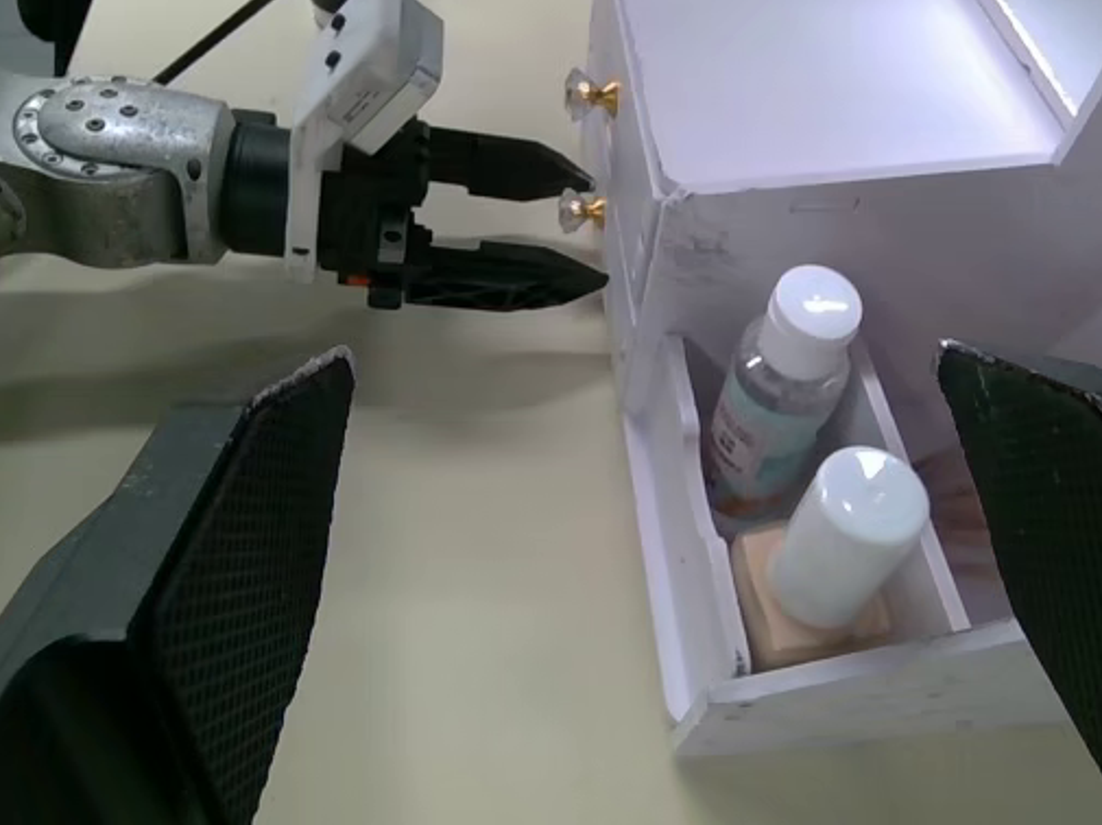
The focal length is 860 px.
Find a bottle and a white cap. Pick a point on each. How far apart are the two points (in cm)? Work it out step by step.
Bottle: pixel (786, 378), depth ~ 21.5 cm
White cap: pixel (812, 321), depth ~ 20.4 cm
Gap in the image plane ~ 1.5 cm
Depth gap = 21.5 - 20.4 = 1.1 cm
Straight-line distance = sqrt(gap in the image plane**2 + depth gap**2) = sqrt(1.5**2 + 1.1**2) = 1.9 cm
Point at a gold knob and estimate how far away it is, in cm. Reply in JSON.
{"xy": [588, 94], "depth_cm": 28.5}
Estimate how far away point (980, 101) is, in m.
0.24
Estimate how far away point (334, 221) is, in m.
0.28
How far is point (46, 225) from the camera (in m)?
0.27
